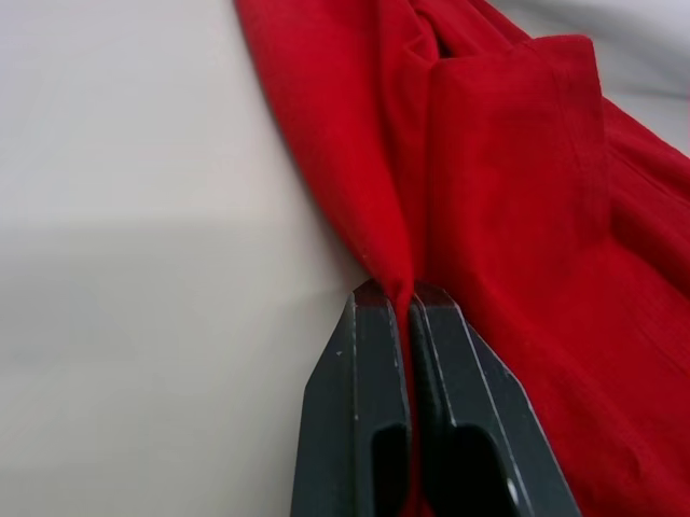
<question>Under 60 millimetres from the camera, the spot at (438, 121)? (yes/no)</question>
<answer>no</answer>
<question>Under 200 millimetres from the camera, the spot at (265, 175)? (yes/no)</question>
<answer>yes</answer>
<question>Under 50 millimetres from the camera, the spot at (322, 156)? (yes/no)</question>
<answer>no</answer>
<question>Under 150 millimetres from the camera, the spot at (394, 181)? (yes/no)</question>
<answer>yes</answer>
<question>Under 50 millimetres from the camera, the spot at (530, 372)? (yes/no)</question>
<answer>no</answer>
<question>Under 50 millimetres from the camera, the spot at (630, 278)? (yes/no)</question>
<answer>no</answer>
